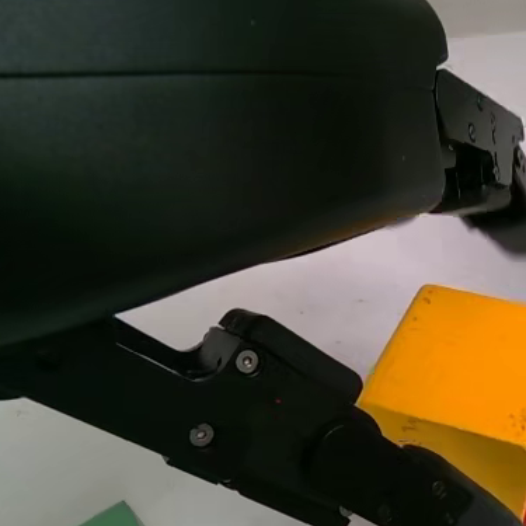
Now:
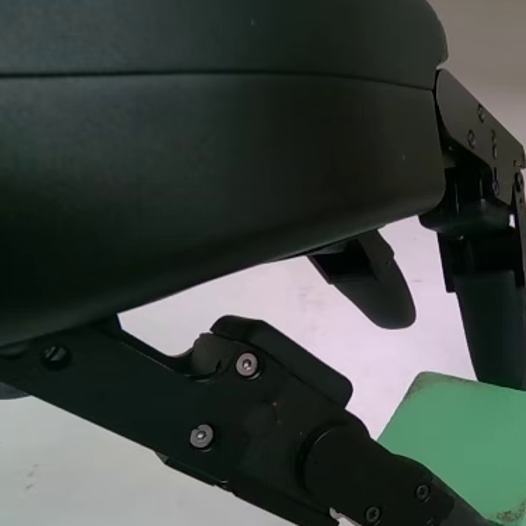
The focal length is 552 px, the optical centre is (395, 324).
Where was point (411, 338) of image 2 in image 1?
hidden
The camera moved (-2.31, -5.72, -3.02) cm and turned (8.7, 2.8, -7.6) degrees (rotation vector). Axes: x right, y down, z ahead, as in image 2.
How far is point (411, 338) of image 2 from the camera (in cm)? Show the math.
In image 1: hidden, so can't triangulate
Depth by eye ≈ 39.7 cm
